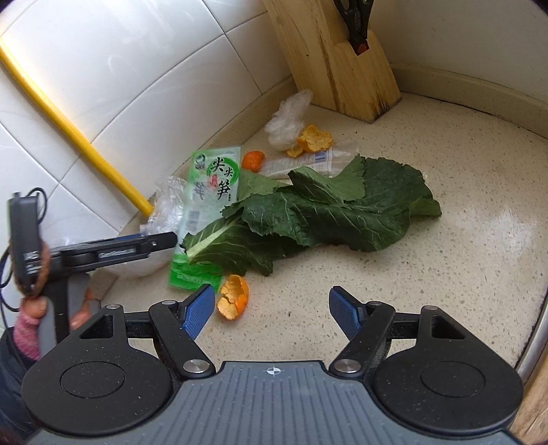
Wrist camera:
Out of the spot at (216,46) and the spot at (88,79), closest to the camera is the spot at (88,79).
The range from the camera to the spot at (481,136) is 20.7 cm.
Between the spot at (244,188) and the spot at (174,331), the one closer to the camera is the spot at (174,331).
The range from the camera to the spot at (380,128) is 27.9 cm.
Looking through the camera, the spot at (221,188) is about 27.6 cm away.
